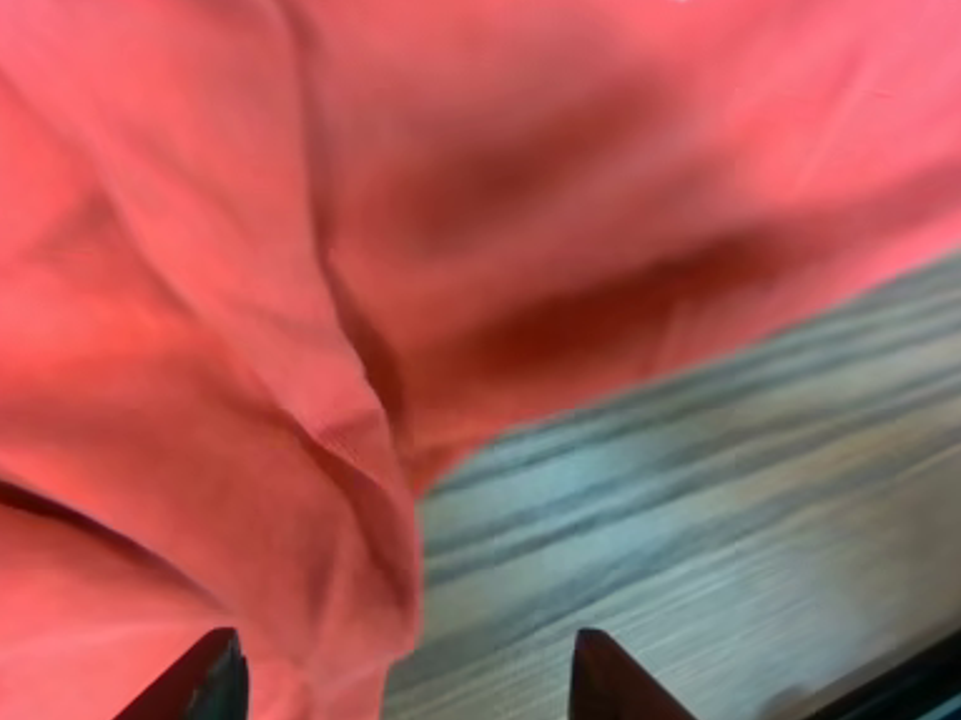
**what's the side-to-side gap from the fingers to the red T-shirt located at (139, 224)
Measure in centimeters. Return JSON. Use signs: + is right.**
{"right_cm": -3.8}

**What distance along the pointing axis separates the jaws from the red T-shirt (centimeters)? Return JSON.**
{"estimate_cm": 4.2}

**If I want the jaws centered on the red T-shirt vertically in the wrist view, how far up or down do I go (centimeters)? Return JSON. Count down as positive.**
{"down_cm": -4.2}

